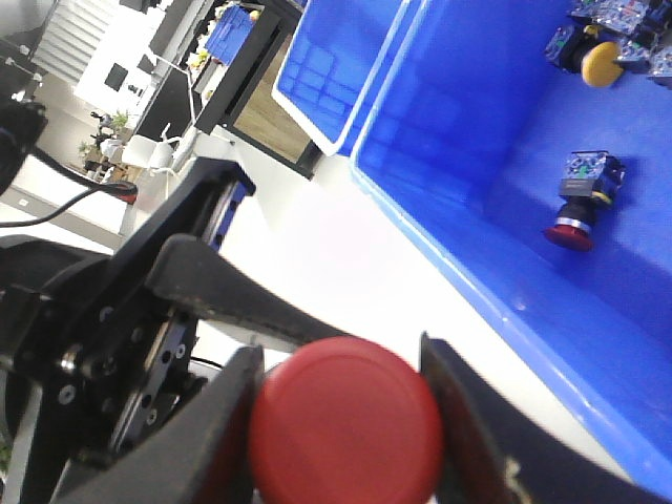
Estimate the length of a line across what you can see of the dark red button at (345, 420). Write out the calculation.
Physical size ~ 3.5 cm
Endpoints: (252, 420), (439, 420)
Size in the image = 439 - 252 = 187 px
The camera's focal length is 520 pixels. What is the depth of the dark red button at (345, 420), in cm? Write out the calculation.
Depth = focal length * physical size / size in the image = 520 * 3.5 / 187 = 9.7 cm
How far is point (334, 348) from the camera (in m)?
0.105
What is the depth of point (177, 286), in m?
0.166
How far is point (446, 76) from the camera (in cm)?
49.3
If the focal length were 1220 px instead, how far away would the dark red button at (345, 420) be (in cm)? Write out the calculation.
Depth = focal length * physical size / size in the image = 1220 * 3.5 / 187 = 22.8 cm
